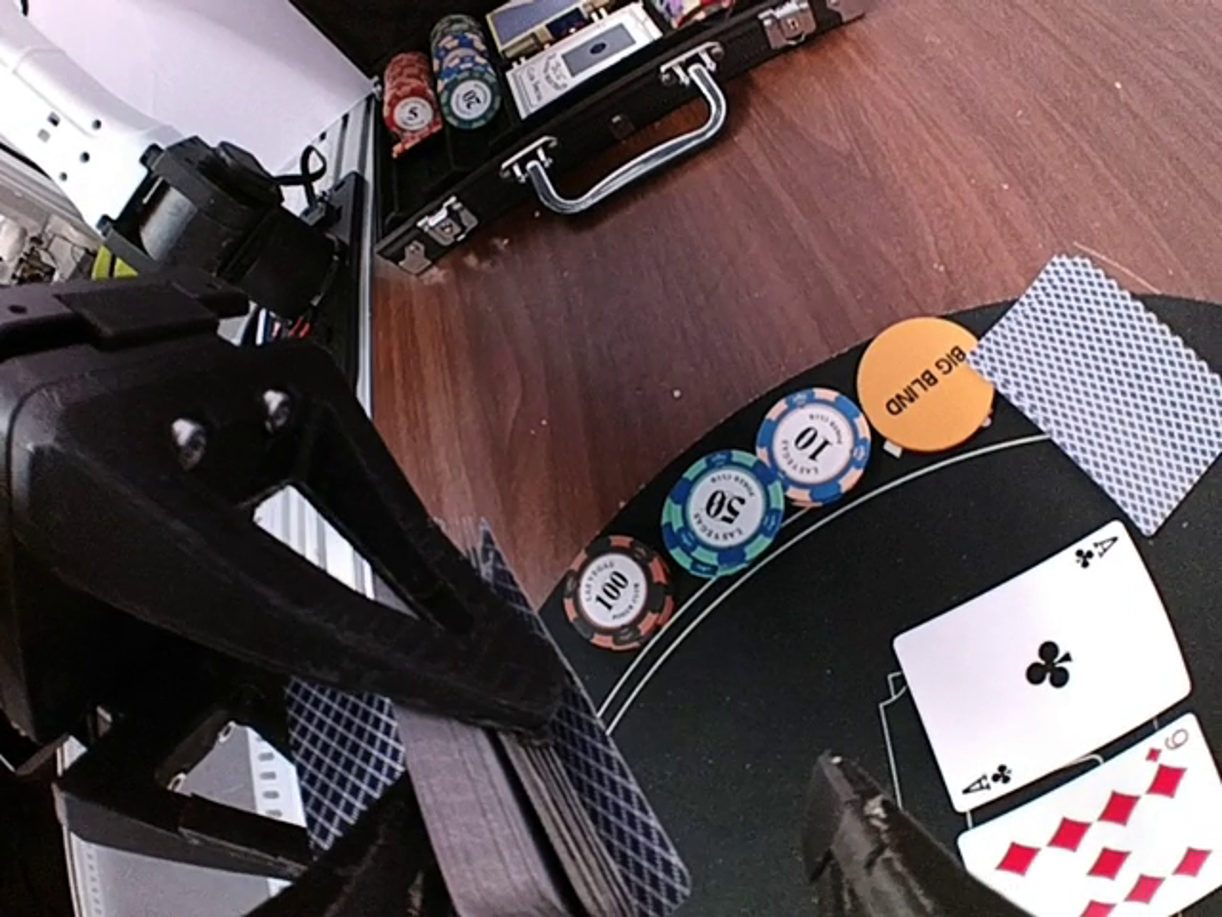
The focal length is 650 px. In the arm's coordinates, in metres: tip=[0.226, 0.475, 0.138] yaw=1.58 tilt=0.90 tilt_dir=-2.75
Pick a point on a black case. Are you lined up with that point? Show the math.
Black case: at (451, 186)
Where the gripper would land, going straight down: (630, 800)
Gap right in the picture: about -0.135 m
Gap up in the picture: about 0.267 m
Picture right, in the arm's axes = (cos(yaw), sin(yaw)) = (cos(1.58), sin(1.58)) = (-0.009, 1.000)
Picture up, in the arm's axes = (-sin(yaw), cos(yaw)) = (-1.000, -0.009)
Move = gap right * picture right + gap up * picture up = -0.135 * (-0.009, 1.000) + 0.267 * (-1.000, -0.009) = (-0.266, -0.137) m
Target = tip + move = (0.226, 0.475) + (-0.266, -0.137) = (-0.040, 0.338) m
Length of the move = sqrt((-0.266)^2 + (-0.137)^2) = 0.299 m
Lined up (within 0.02 m)? 0.299 >= 0.02, so no
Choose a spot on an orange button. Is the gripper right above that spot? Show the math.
Orange button: at (923, 396)
Where the gripper would land, going straight down: (630, 800)
Gap right in the picture: about 0.060 m
Gap up in the picture: about 0.109 m
Picture right, in the arm's axes = (cos(yaw), sin(yaw)) = (cos(1.58), sin(1.58)) = (-0.009, 1.000)
Picture up, in the arm's axes = (-sin(yaw), cos(yaw)) = (-1.000, -0.009)
Move = gap right * picture right + gap up * picture up = 0.060 * (-0.009, 1.000) + 0.109 * (-1.000, -0.009) = (-0.110, 0.059) m
Target = tip + move = (0.226, 0.475) + (-0.110, 0.059) = (0.116, 0.534) m
Length of the move = sqrt((-0.110)^2 + 0.059^2) = 0.125 m
Lined up (within 0.02 m)? 0.125 >= 0.02, so no
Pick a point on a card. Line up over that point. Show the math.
Card: at (1054, 663)
Where the gripper would land, going straight down: (630, 800)
Gap right in the picture: about 0.088 m
Gap up in the picture: about 0.016 m
Picture right, in the arm's axes = (cos(yaw), sin(yaw)) = (cos(1.58), sin(1.58)) = (-0.009, 1.000)
Picture up, in the arm's axes = (-sin(yaw), cos(yaw)) = (-1.000, -0.009)
Move = gap right * picture right + gap up * picture up = 0.088 * (-0.009, 1.000) + 0.016 * (-1.000, -0.009) = (-0.017, 0.088) m
Target = tip + move = (0.226, 0.475) + (-0.017, 0.088) = (0.209, 0.563) m
Length of the move = sqrt((-0.017)^2 + 0.088^2) = 0.090 m
Already lined up (within 0.02 m)? 0.090 >= 0.02, so no
